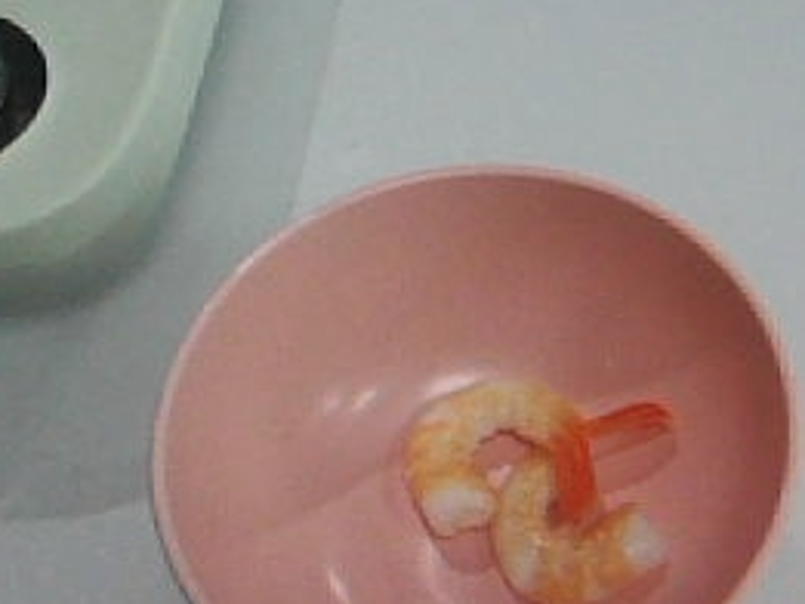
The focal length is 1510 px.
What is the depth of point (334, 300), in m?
0.356
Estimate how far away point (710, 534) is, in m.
0.343
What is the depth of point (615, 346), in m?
0.369
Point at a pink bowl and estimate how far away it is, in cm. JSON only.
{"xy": [445, 278], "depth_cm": 36.4}
